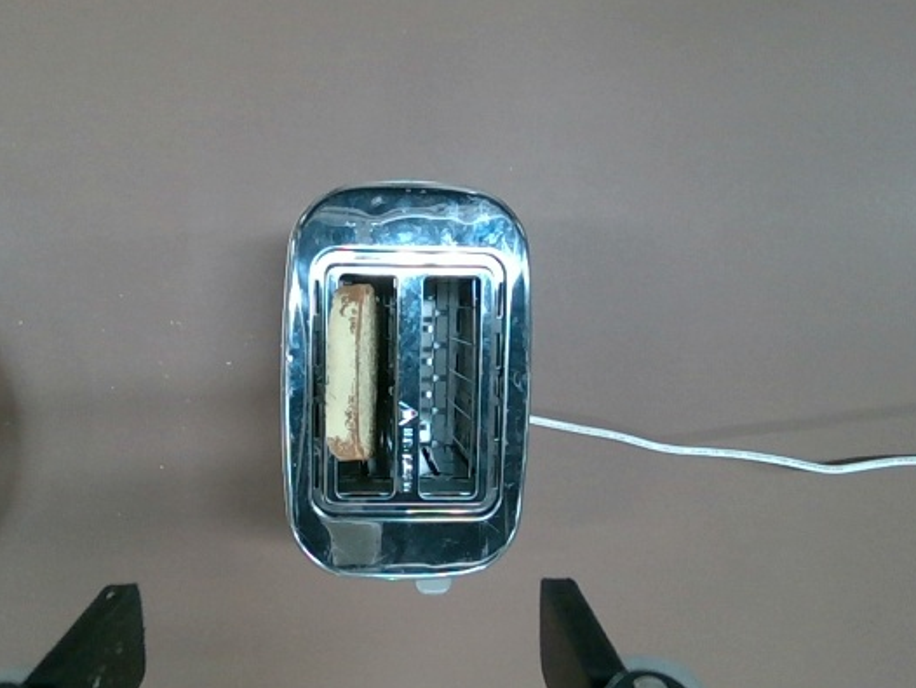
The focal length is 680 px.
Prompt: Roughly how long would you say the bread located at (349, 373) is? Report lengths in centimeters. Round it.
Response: 10 centimeters

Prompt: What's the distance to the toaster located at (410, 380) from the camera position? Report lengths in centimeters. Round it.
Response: 41 centimeters

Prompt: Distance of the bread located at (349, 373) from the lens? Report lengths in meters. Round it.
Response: 0.37 meters

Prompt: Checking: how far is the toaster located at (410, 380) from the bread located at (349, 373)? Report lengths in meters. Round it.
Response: 0.05 meters

